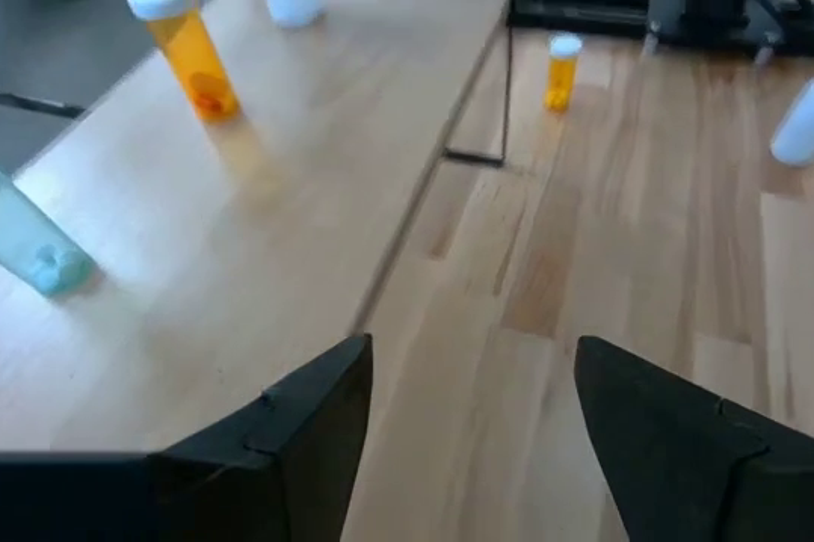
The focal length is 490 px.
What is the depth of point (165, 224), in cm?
21.1
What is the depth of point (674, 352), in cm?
31.6
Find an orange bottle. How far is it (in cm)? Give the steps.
Location: (180, 43)
Edge pixels: (169, 64), (209, 39)
Span in the image = sqrt((209 - 169)^2 + (64 - 39)^2) = 47 px
True span ≈ 2.2 cm
Depth = focal length * true span / span in the image = 490 * 2.2 / 47 = 22.9 cm
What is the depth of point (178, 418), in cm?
16.0
